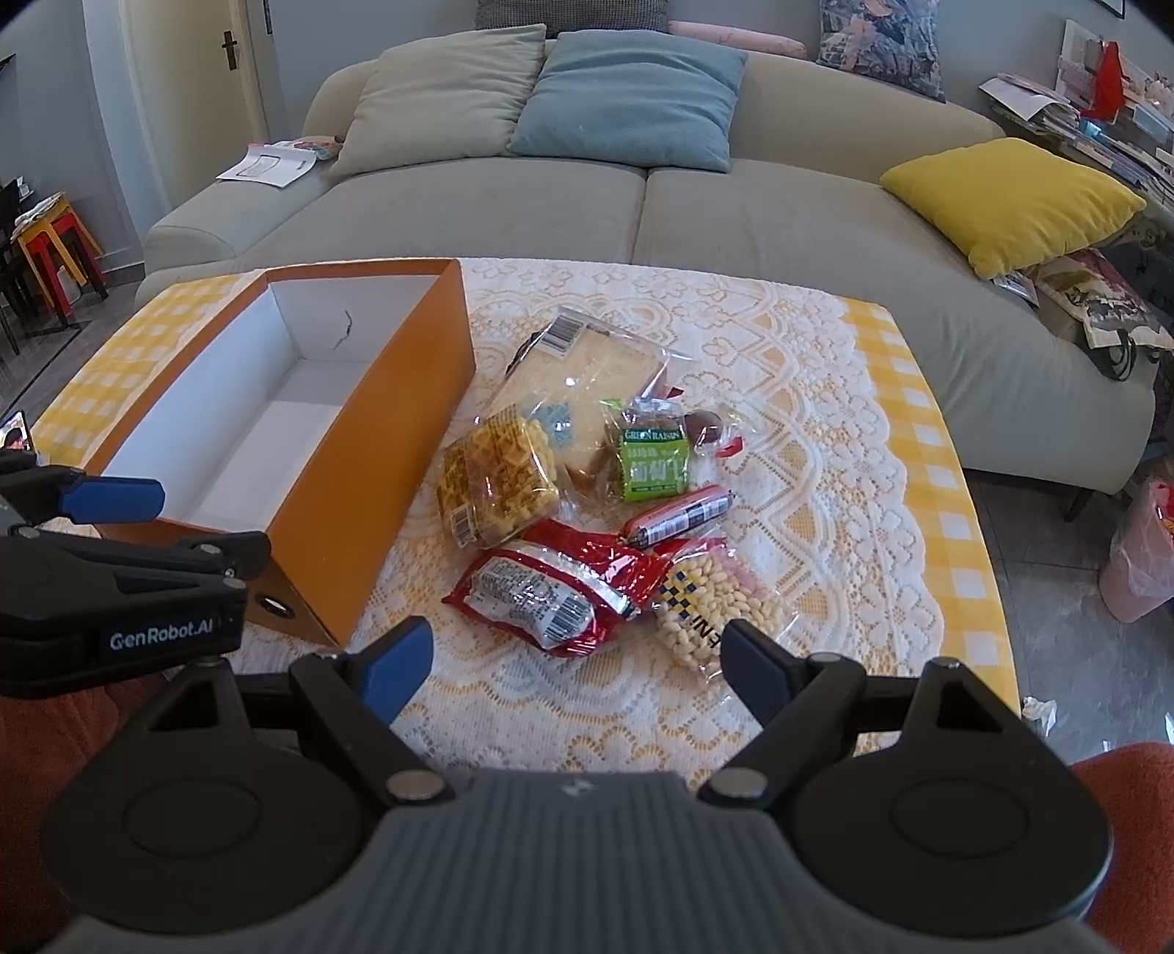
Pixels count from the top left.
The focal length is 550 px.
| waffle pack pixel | 500,478 |
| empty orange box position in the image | 412,412 |
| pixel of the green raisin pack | 654,463 |
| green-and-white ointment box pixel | Not visible |
